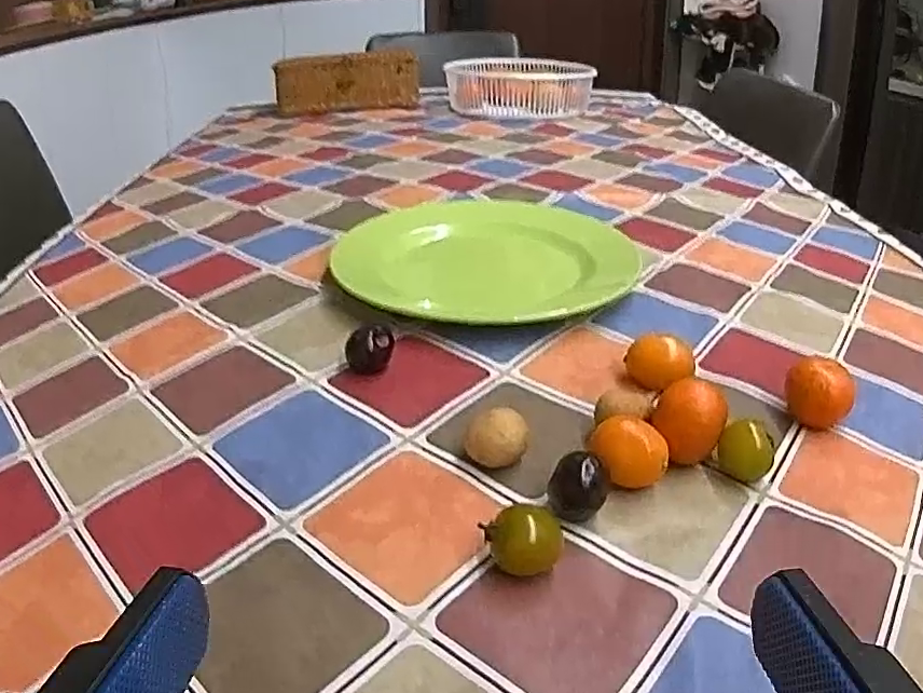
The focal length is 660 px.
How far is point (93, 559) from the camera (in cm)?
24.2
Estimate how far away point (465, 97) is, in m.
1.017
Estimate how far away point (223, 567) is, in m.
0.246
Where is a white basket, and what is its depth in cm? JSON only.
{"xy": [501, 86], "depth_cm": 98.9}
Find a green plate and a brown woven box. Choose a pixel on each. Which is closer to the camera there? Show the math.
Green plate: at (454, 262), depth: about 48.3 cm
Brown woven box: at (364, 77), depth: about 104.8 cm
Depths: 48.3 < 104.8
Answer: green plate
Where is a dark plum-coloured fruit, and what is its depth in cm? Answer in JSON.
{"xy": [370, 345], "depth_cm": 35.6}
